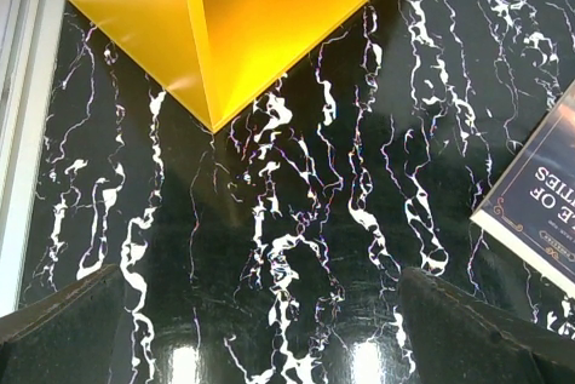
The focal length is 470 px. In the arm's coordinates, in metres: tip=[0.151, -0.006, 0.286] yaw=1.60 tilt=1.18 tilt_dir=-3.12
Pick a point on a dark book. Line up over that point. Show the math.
Dark book: at (574, 204)
Spot straight below the gripper: (266, 339)
Error right in the picture ≈ 0.286 m
Error up in the picture ≈ 0.123 m
Picture right, in the arm's axes = (cos(yaw), sin(yaw)) = (cos(1.60), sin(1.60)) = (-0.029, 1.000)
Picture up, in the arm's axes = (-sin(yaw), cos(yaw)) = (-1.000, -0.029)
Move = error right × picture right + error up × picture up = 0.286 × (-0.029, 1.000) + 0.123 × (-1.000, -0.029) = (-0.131, 0.282) m
Goal = tip + move = (0.151, -0.006) + (-0.131, 0.282) = (0.020, 0.276) m
Length of the move = √((-0.131)² + 0.282²) = 0.311 m
Already lined up (within 0.02 m)? 0.311 ≥ 0.02, so no
